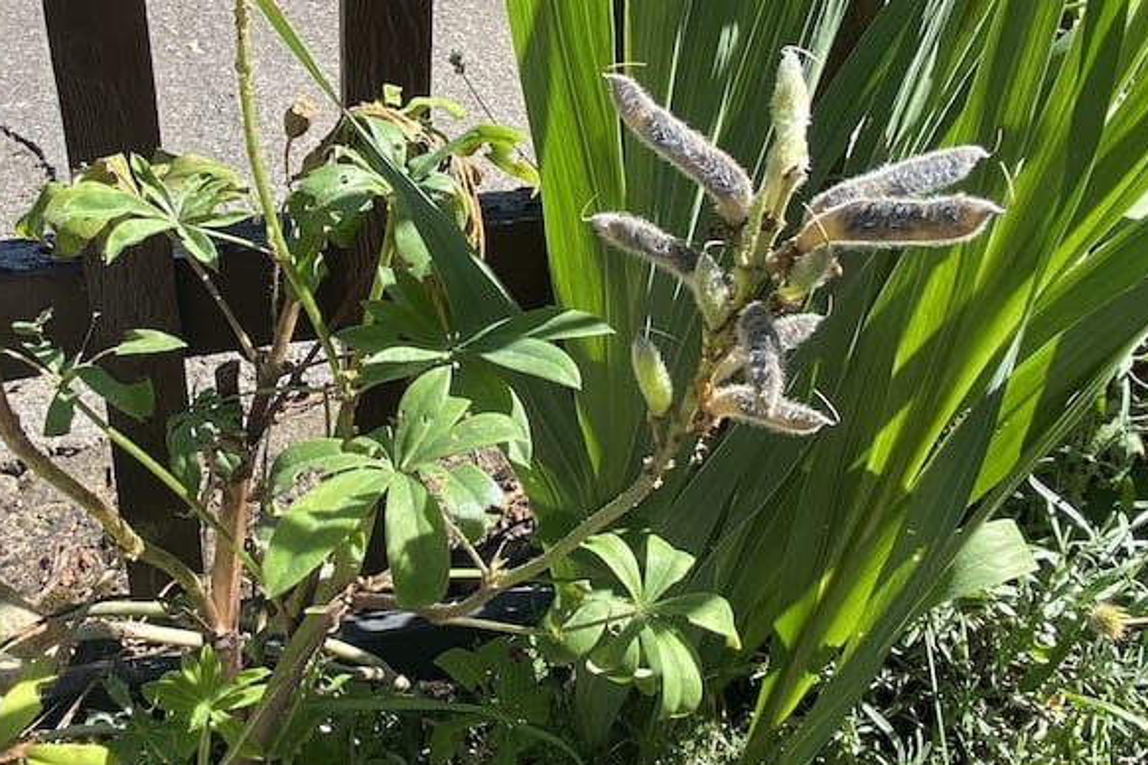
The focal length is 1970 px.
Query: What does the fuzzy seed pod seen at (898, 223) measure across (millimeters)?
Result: 10 mm
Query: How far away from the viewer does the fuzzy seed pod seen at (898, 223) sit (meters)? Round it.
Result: 0.44 m
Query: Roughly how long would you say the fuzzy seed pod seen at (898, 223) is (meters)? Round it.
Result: 0.05 m
